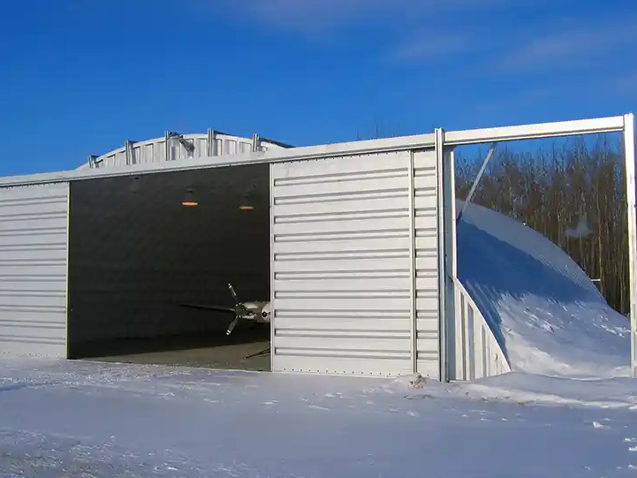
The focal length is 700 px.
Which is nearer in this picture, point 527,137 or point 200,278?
point 527,137

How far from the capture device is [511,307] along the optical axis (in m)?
15.1

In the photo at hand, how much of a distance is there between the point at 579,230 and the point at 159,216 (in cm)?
2708

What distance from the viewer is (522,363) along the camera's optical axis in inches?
459

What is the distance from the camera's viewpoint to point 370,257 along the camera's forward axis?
12.0 m

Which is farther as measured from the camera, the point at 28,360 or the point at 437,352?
the point at 28,360

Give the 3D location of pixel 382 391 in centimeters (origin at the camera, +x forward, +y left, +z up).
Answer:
(1047, -95, -227)

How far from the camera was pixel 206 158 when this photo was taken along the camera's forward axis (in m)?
13.4

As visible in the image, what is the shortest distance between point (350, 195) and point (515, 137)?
297 cm

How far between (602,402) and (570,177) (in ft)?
118

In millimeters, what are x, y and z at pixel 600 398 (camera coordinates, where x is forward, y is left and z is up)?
(9244, -3683, -2079)

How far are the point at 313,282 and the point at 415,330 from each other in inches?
82.1

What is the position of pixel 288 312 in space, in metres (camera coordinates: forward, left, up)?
(12.66, 0.54, -1.32)

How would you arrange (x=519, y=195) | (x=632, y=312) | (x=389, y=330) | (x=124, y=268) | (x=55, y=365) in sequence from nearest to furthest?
1. (x=632, y=312)
2. (x=389, y=330)
3. (x=55, y=365)
4. (x=124, y=268)
5. (x=519, y=195)

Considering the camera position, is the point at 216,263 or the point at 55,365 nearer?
the point at 55,365

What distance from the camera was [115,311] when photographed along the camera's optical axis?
21.0 metres

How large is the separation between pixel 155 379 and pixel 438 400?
5.21 meters

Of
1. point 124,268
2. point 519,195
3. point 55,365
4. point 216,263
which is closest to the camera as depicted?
point 55,365

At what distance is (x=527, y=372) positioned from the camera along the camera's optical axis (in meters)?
11.0

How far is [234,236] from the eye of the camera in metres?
23.6

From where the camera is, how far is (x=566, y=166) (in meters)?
44.1

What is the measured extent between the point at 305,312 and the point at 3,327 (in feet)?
25.4

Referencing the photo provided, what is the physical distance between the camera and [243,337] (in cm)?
2316
